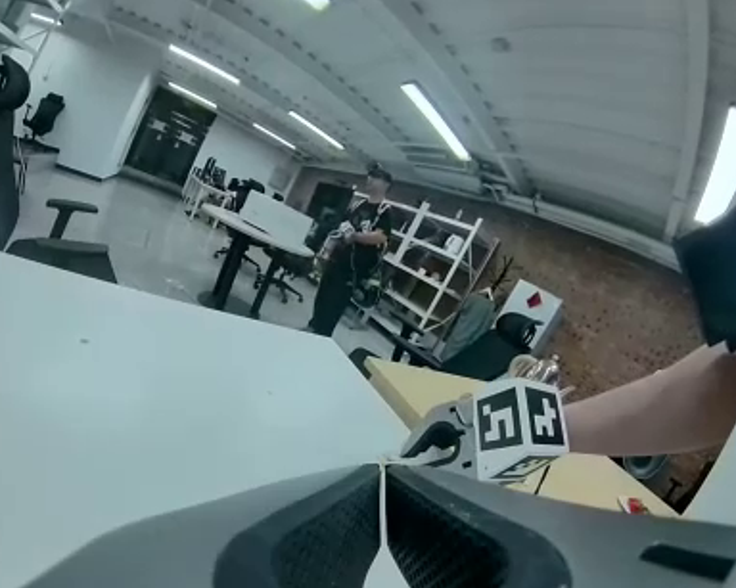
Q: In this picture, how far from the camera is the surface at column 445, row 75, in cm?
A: Approximately 226.9cm
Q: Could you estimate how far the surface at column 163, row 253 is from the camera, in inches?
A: Approximately 111.0in
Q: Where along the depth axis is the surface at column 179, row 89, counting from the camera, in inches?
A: Approximately 181.0in
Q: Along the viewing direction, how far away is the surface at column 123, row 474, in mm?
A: Approximately 162mm
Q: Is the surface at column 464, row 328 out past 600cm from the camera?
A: No
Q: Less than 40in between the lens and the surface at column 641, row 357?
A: No
